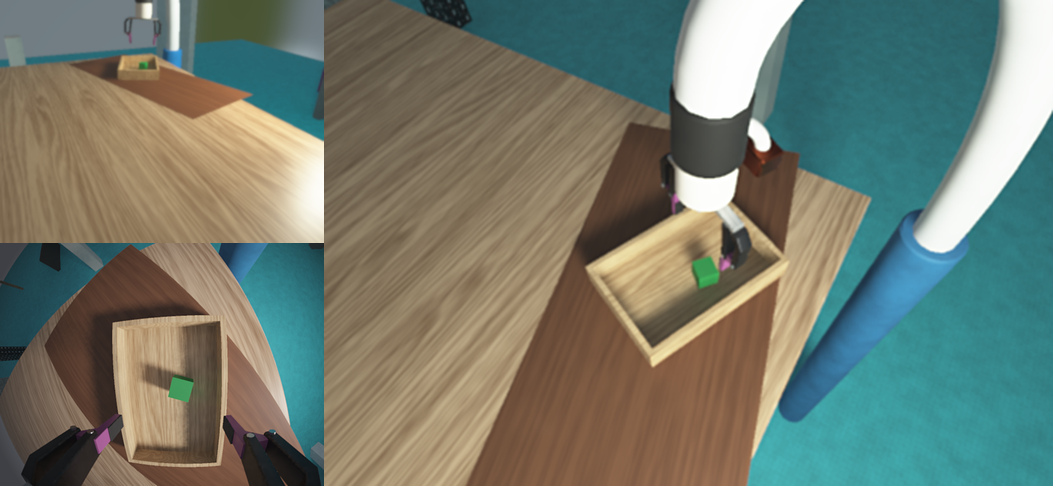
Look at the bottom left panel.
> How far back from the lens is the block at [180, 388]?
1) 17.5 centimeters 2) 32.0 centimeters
1)
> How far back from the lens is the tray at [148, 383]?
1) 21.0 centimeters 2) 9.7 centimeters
1)
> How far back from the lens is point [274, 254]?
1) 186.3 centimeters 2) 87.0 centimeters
2)
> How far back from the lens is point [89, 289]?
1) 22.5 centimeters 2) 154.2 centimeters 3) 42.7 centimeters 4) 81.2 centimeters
1)
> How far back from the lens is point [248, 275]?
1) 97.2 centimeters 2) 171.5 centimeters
1)
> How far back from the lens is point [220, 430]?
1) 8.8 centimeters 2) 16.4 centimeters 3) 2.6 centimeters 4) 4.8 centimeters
2)
